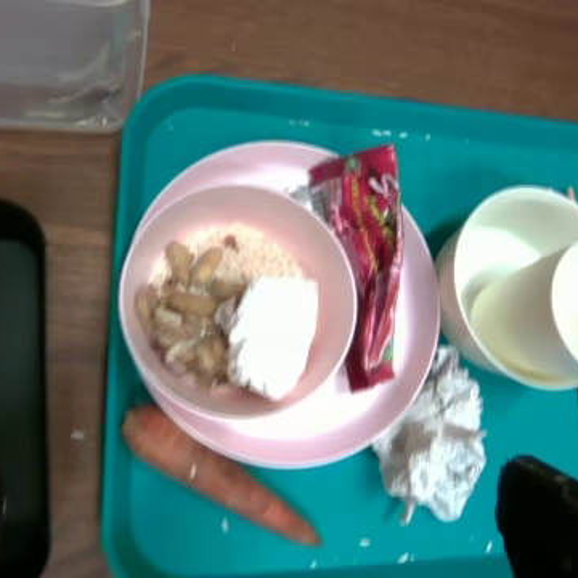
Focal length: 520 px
Which side of the carrot do I nudge, left or right, so it ends up closer to the middle of the image?
Options: right | left
left
Measuring sideways from the carrot, which edge of the frame, right or left, could a ruler reach in the shortest distance?
Options: left | right
left
